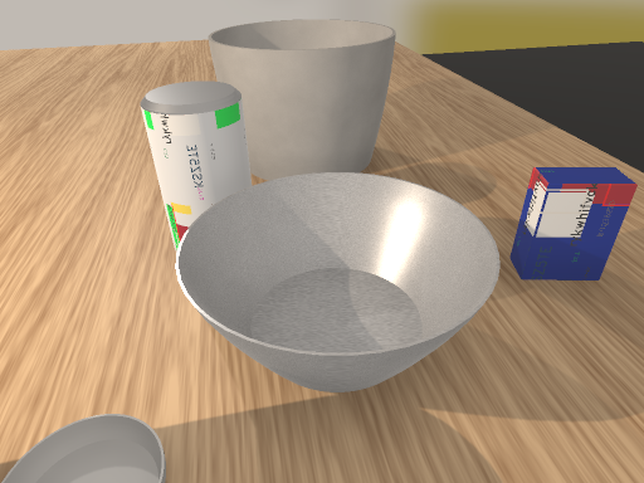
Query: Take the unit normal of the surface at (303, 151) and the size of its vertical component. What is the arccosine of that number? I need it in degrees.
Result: 80
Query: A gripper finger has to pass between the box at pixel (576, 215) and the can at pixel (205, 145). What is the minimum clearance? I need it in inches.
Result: 7.7
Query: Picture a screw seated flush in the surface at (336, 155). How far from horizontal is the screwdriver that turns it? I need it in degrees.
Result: 11
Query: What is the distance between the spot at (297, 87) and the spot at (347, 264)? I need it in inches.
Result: 6.6
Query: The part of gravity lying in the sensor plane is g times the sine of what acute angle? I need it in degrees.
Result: 57
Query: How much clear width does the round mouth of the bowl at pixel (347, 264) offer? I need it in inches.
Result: 6.6
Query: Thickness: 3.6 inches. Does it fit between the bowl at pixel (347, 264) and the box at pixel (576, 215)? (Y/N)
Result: N.
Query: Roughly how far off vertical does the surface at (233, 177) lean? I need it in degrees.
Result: 0
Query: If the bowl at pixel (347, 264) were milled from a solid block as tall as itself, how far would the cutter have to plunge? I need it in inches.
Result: 2.4
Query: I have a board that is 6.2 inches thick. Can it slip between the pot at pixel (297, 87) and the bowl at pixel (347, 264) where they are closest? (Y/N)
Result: N.
